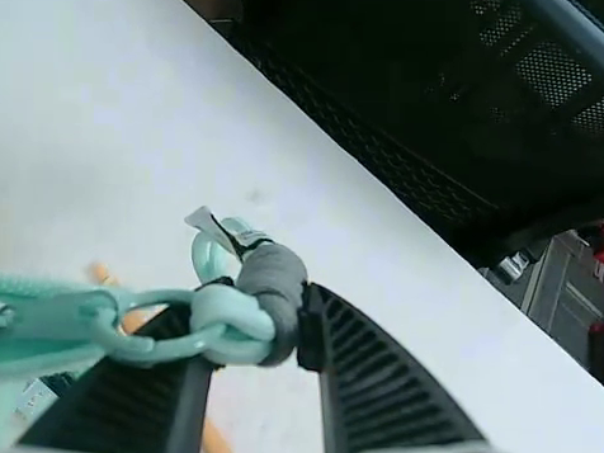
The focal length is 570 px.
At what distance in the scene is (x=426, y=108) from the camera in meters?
0.589

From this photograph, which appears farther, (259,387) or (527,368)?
(527,368)

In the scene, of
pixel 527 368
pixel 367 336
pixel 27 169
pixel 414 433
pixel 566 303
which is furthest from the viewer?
pixel 566 303

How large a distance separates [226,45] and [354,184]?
0.521 ft

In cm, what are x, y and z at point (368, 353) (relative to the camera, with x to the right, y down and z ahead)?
(1.3, 2.4, 11.0)

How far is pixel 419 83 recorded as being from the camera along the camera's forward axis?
577mm

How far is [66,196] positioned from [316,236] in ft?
0.567

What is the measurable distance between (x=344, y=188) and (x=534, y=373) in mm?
205

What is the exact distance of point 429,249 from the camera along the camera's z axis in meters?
0.467

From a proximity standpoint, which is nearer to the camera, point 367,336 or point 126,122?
point 367,336

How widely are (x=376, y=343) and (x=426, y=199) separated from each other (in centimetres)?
57.8

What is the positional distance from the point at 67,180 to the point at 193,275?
0.321 ft

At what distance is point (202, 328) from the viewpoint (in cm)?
11.6

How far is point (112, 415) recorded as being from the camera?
9.0cm

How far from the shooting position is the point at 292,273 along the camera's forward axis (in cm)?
14.2

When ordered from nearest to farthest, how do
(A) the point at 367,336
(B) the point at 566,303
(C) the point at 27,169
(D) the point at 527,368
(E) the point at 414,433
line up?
(E) the point at 414,433
(A) the point at 367,336
(C) the point at 27,169
(D) the point at 527,368
(B) the point at 566,303

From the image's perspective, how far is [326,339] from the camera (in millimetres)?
116

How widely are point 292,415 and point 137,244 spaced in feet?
0.462

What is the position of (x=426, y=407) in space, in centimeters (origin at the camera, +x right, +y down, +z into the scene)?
(2.0, 2.9, 9.4)

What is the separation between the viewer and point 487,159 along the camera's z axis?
1.957 ft

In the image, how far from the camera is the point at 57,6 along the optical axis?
414mm

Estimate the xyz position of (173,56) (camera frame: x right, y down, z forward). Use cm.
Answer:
(-10.0, -13.3, 44.0)

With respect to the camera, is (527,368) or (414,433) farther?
(527,368)
